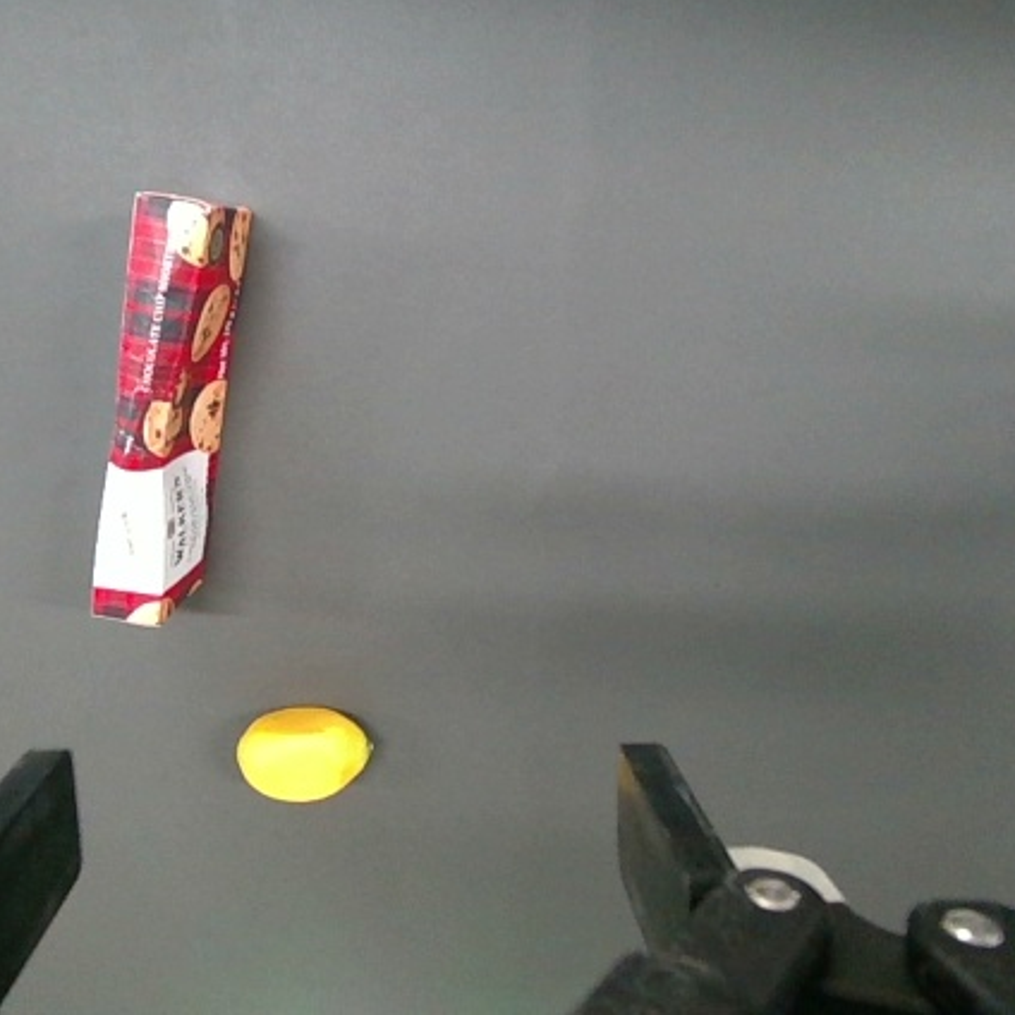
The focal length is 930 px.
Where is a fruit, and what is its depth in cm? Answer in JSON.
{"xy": [305, 750], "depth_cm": 56.7}
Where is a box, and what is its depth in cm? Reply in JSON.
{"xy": [168, 408], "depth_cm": 48.9}
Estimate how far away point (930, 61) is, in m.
0.52
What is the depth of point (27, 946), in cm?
12.3
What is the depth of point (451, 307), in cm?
55.0
